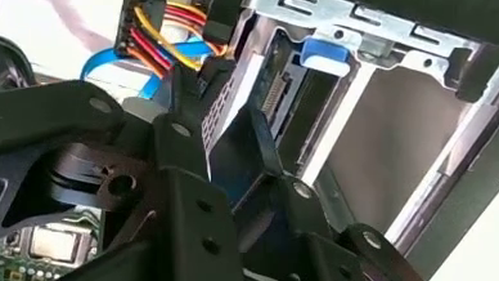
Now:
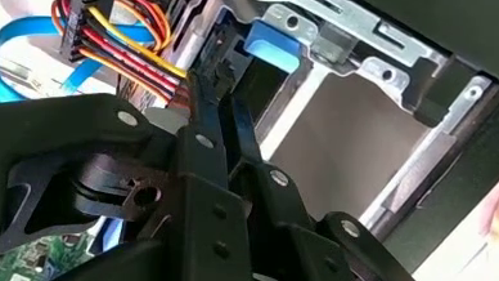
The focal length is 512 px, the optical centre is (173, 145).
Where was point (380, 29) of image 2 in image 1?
[416, 31]
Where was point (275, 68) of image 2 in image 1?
[328, 75]
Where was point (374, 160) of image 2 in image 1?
[428, 125]
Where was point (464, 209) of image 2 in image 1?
out of view
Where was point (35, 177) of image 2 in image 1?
on the gripper
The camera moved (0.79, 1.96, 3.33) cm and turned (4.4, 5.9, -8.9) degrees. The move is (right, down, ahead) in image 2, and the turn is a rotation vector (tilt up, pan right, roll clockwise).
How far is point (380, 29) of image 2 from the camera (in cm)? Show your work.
Same point in image 1: (416, 31)
Lens distortion: small
Corrected for the turn = (416, 31) rotated by (-4.4, -5.9, 8.9) degrees = (363, 108)
Parallax in y = 108 - 29 = 79 px
Pixels from centre = 108 - 145 = -37 px
Depth = (focal length * move down - pixels from centre * move ahead) / parallax = (512 * 1.96 - (-37) * 3.33) / 79 = (1003.52 - (-123.21)) / 79 = 1126.73 / 79 = 14.3 cm
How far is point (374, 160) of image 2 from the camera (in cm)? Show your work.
Same point in image 1: (428, 125)
Lens distortion: small
Corrected for the turn = (428, 125) rotated by (-4.4, -5.9, 8.9) degrees = (363, 198)
Parallax in y = 198 - 160 = 38 px
Pixels from centre = 198 - 145 = 53 px
Depth = (focal length * move down - pixels from centre * move ahead) / parallax = (512 * 1.96 - 53 * 3.33) / 38 = (1003.52 - 176.49) / 38 = 827.03 / 38 = 21.8 cm
